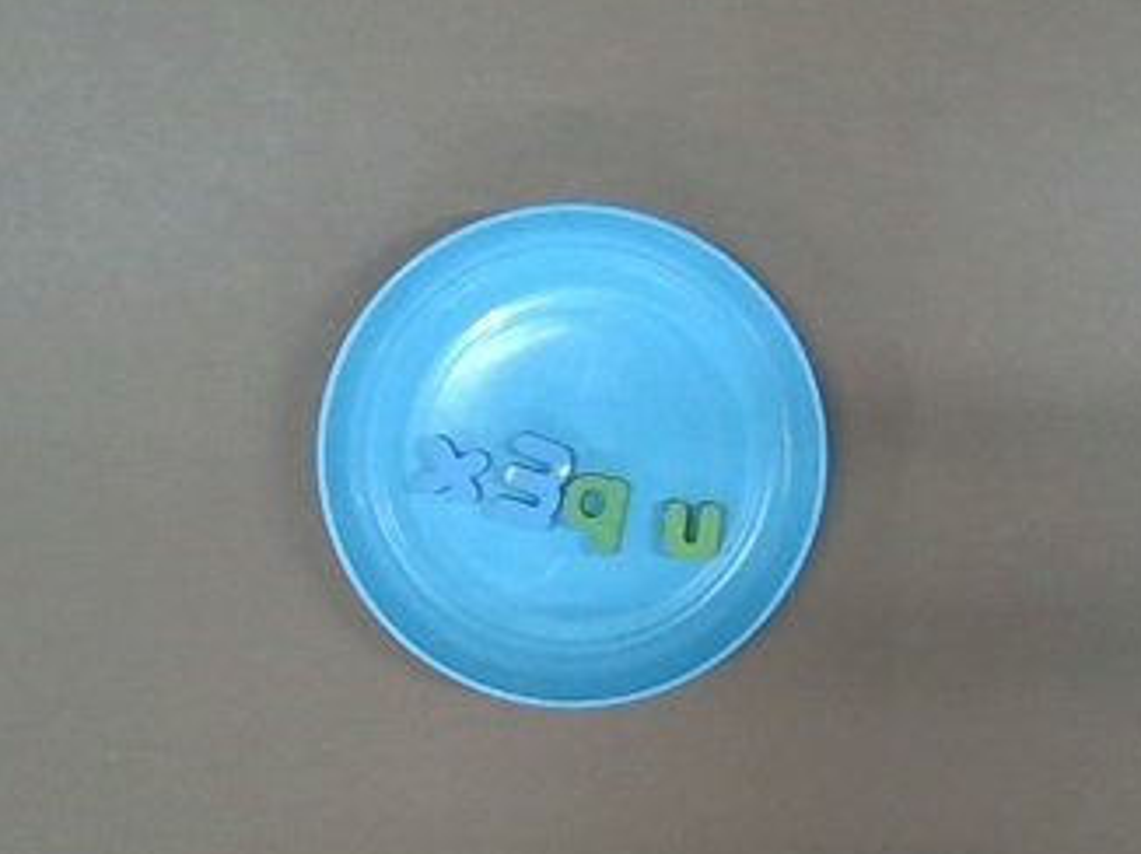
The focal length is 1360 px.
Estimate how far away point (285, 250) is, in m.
0.53
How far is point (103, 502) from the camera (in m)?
0.54
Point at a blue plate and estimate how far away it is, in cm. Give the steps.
Pixel: (568, 428)
Edges: (320, 455), (824, 455)
Apparent size = 824 − 320 = 504 px
Real size ≈ 19.8 cm
Depth = focal length × real size / apparent size = 1360 × 19.8 / 504 = 53.4 cm
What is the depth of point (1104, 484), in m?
0.59
